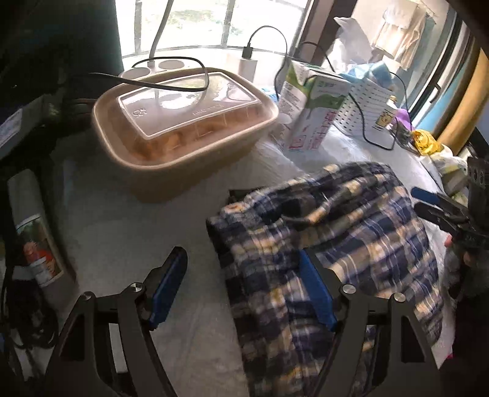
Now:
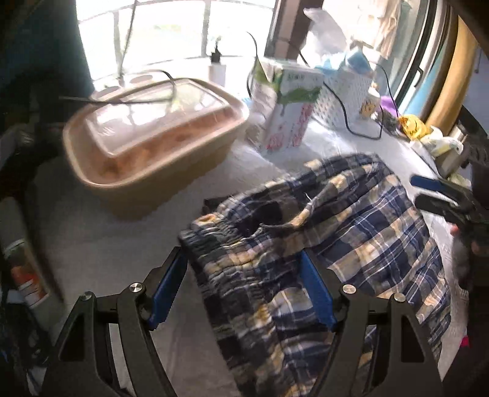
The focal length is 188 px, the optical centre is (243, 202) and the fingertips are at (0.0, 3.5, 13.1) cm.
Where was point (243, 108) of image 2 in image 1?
[273, 107]
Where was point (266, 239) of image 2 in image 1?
[285, 230]
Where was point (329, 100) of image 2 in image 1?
[349, 108]
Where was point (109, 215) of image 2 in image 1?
[132, 197]
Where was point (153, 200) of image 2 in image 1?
[179, 186]
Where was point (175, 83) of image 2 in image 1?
[208, 73]
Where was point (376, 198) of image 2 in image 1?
[385, 205]
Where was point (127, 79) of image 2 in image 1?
[157, 62]
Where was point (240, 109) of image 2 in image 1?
[270, 108]
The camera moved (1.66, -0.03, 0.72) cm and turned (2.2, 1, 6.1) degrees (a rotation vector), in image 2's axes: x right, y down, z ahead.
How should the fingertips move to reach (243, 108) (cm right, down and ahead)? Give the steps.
In image 1: (273, 107)
Lens distortion: too large to triangulate
Estimated depth: about 16.7 cm
Right of the camera: about 0.0 cm
Down from the camera: about -9.2 cm
From the fingertips = (right, down, depth) - fingertips = (0.0, -9.2, 16.7) - (0.0, 3.5, 13.1) = (0.0, -12.7, 3.6) cm
Between the fingers? no
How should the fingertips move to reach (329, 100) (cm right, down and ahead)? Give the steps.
In image 1: (349, 108)
Lens distortion: too large to triangulate
Estimated depth: about 24.5 cm
Right of the camera: about 13.7 cm
Down from the camera: about -16.3 cm
From the fingertips = (right, down, depth) - fingertips = (13.7, -16.3, 24.5) - (0.0, 3.5, 13.1) = (13.7, -19.8, 11.4) cm
Between the fingers? no
